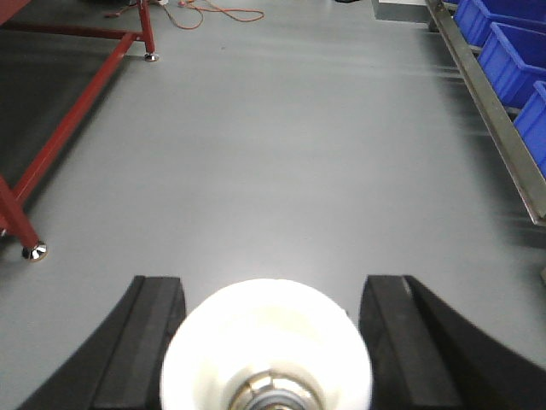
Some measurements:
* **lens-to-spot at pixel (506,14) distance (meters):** 2.20
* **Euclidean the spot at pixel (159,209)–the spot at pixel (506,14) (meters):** 2.01
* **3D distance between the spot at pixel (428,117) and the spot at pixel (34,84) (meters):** 1.96
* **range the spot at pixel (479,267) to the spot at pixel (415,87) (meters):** 1.21
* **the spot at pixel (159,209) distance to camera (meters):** 1.58
